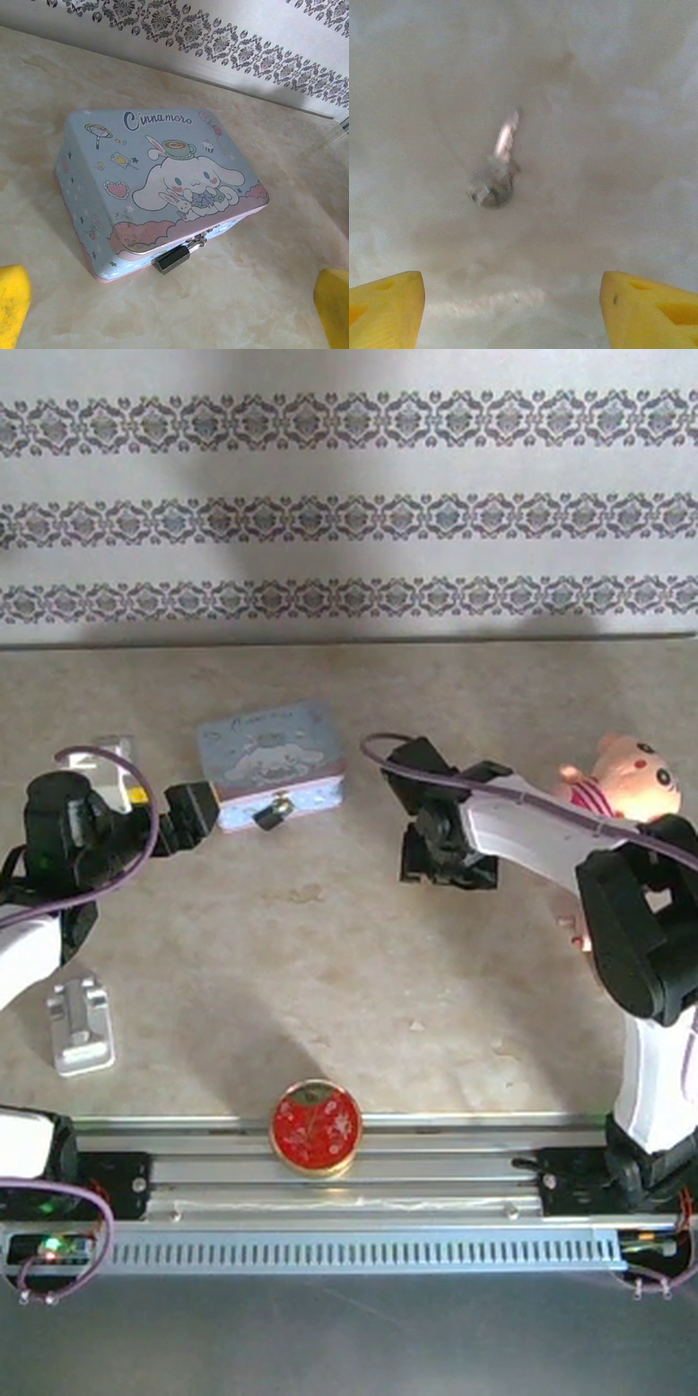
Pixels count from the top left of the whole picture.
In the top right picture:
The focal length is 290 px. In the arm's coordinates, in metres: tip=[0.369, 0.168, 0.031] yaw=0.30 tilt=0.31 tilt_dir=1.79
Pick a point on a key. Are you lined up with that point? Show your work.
Key: pixel (495, 174)
Spot straight below the gripper: (511, 256)
Gap right in the image ≈ -0.006 m
Gap up in the image ≈ 0.033 m
Image right, in the arm's axes = (cos(yaw), sin(yaw)) = (cos(0.30), sin(0.30)) = (0.955, 0.296)
Image up, in the arm's axes = (-sin(yaw), cos(yaw)) = (-0.296, 0.955)
Move = gap right × image right + gap up × image up = -0.006 × (0.955, 0.296) + 0.033 × (-0.296, 0.955) = (-0.015, 0.030) m
New position = tip + move = (0.369, 0.168) + (-0.015, 0.030) = (0.354, 0.198) m
Length of the move = √((-0.015)² + 0.030²) = 0.034 m
Lined up (within 0.02 m)? 0.034 ≥ 0.02, so no
